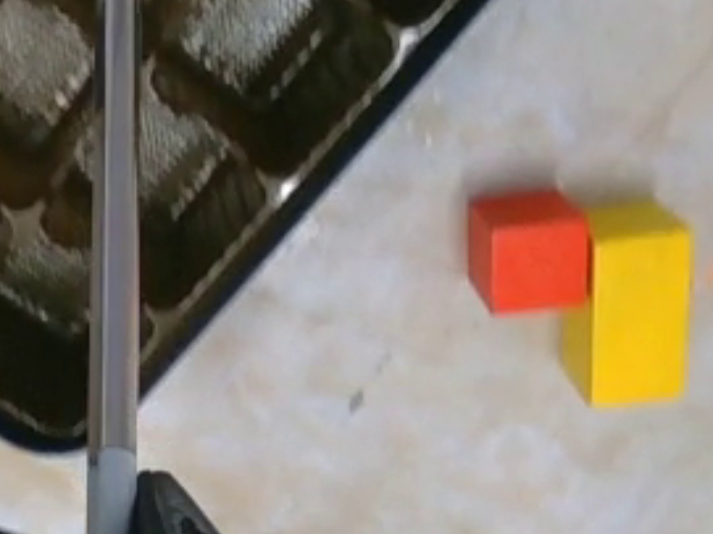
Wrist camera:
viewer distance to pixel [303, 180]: 26.9 centimetres
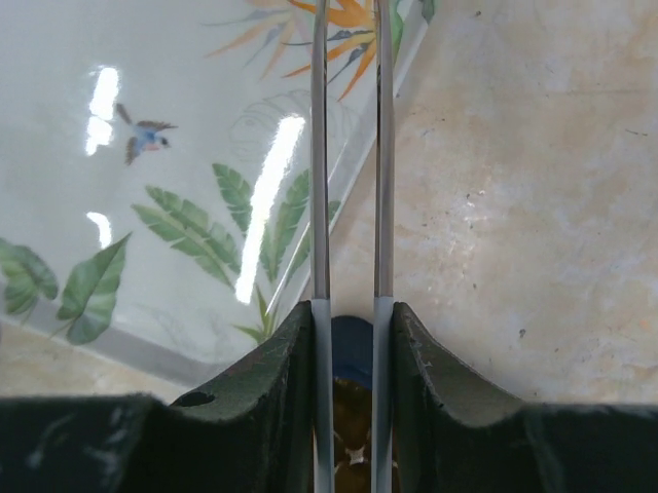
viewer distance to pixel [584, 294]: 25.1 centimetres
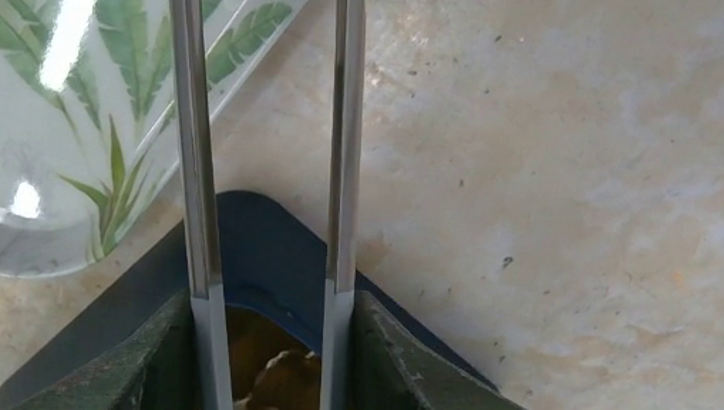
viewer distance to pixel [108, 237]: 21.6 centimetres
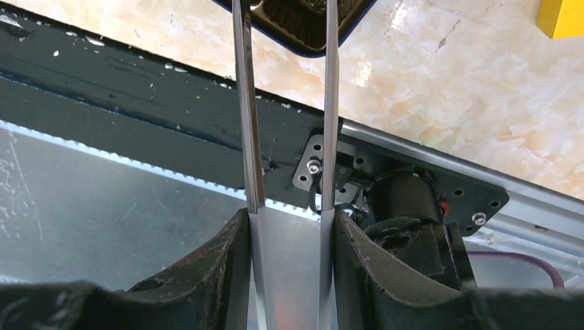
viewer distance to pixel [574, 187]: 31.3 centimetres
